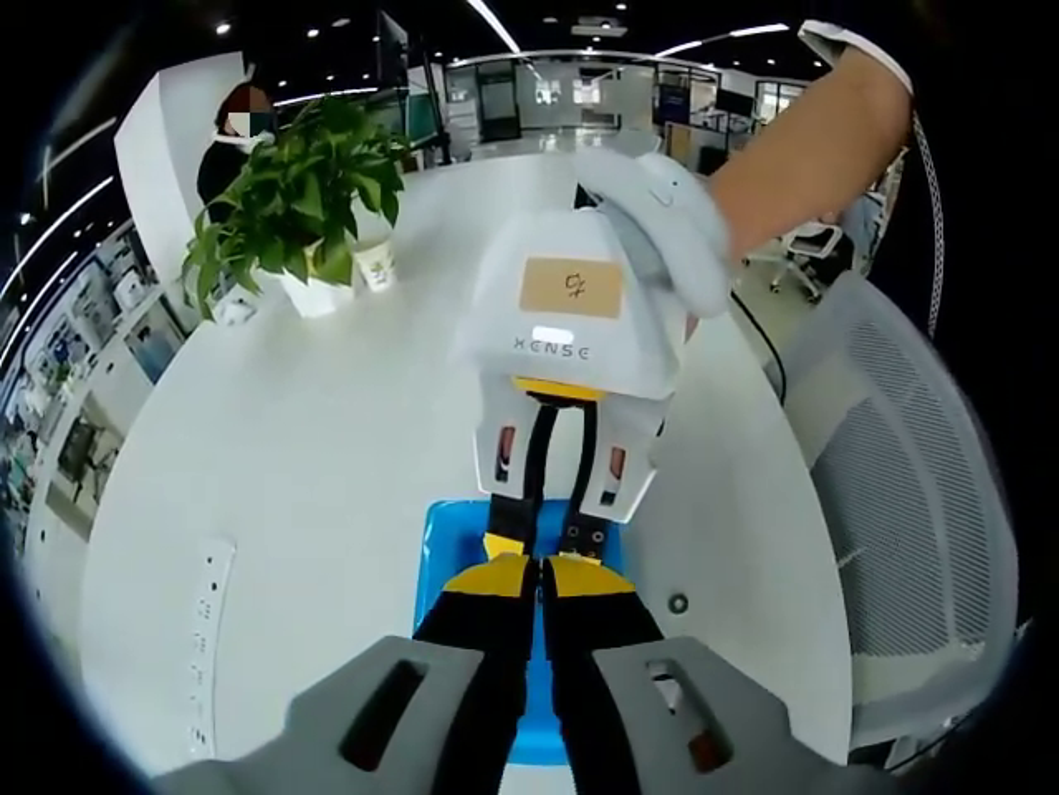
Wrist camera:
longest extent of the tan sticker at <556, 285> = 2.5 cm
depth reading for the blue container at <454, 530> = 23.2 cm
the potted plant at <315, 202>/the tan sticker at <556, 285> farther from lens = the potted plant
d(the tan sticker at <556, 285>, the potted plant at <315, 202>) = 37.0 cm
